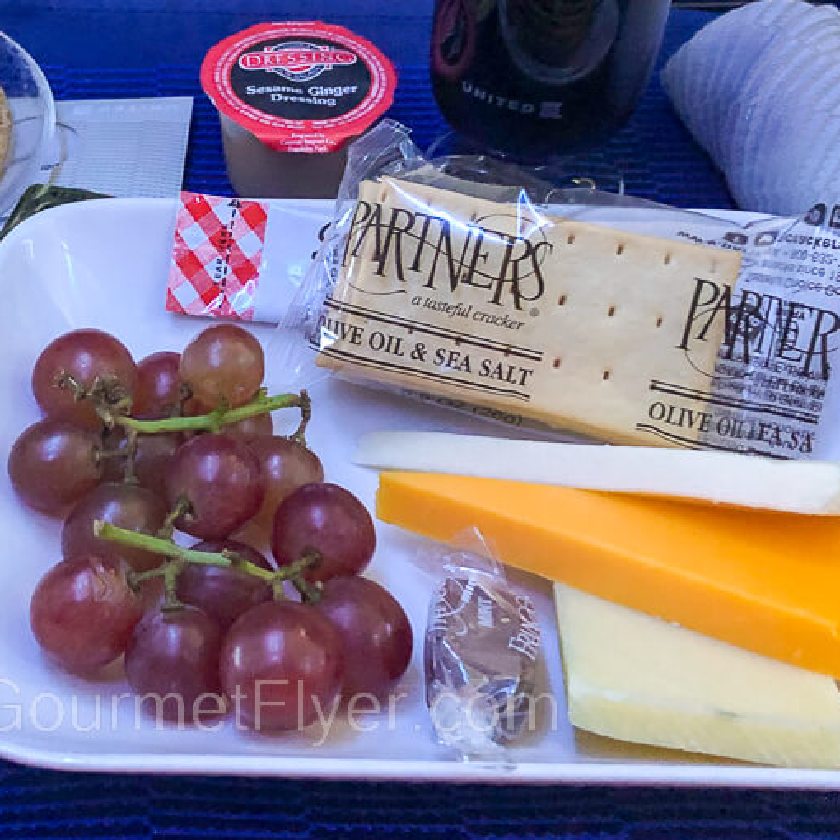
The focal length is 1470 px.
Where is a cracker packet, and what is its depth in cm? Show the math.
Pixel: (575, 305)
Endpoints: (317, 254), (839, 354)
Span in the image = √((839 − 317)² + (354 − 254)²) = 531 px
Physical span ≈ 10.3 cm
Distance = focal length × physical span ÷ span in the image = 1470 × 10.3 ÷ 531 = 28.5 cm
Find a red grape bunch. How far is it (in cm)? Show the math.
Pixel: (236, 518)
Endpoints: (50, 345), (333, 712)
Span in the image = √((333 − 50)² + (712 − 345)²) = 463 px
Physical span ≈ 8.0 cm
Distance = focal length × physical span ÷ span in the image = 1470 × 8.0 ÷ 463 = 25.4 cm
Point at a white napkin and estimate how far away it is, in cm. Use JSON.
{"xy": [802, 119], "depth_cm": 33.6}
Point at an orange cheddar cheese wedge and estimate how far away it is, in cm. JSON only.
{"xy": [674, 557], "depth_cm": 25.1}
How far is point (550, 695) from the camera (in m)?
0.249
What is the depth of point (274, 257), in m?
0.313
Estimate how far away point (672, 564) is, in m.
0.250
